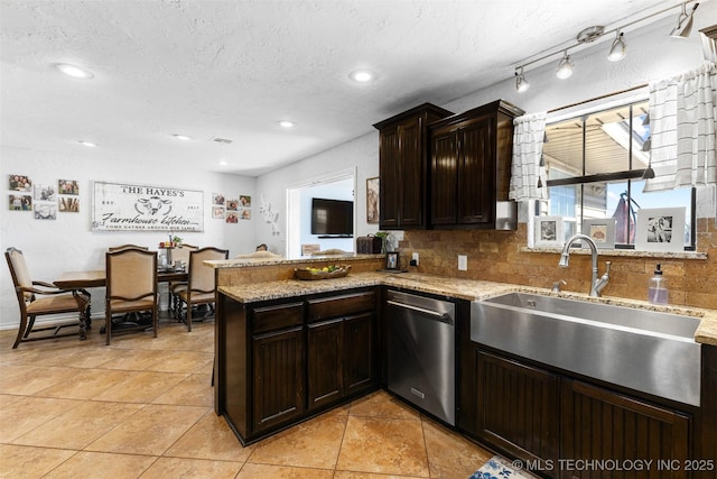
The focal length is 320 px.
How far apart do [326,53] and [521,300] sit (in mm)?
2085

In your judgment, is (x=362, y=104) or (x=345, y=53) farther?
(x=362, y=104)

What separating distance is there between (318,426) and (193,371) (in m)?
1.49

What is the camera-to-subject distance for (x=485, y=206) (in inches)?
87.5

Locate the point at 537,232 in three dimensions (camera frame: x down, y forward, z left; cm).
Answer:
(-5, 235, -131)

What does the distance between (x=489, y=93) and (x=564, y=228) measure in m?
1.20

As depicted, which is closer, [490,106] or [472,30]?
[472,30]

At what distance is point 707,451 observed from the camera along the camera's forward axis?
1.16 metres

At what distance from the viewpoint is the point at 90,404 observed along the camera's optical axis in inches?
92.0

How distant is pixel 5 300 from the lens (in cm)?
414

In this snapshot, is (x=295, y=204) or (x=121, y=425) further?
(x=295, y=204)

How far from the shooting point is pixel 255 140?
3.92 metres

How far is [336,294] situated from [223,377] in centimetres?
94

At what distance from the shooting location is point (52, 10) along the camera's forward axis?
165 cm

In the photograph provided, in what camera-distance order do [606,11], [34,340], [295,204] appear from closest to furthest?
[606,11]
[34,340]
[295,204]

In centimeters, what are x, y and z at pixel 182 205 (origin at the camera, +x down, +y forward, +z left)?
(-56, 536, 296)

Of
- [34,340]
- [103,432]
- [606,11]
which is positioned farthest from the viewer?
[34,340]

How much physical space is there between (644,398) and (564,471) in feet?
1.77

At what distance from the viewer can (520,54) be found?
2078 mm

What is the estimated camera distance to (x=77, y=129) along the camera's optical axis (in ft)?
11.3

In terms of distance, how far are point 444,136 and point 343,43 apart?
100 cm

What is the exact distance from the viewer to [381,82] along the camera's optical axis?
8.00 ft

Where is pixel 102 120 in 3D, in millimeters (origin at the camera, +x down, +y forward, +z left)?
(-1185, 3193, 2556)
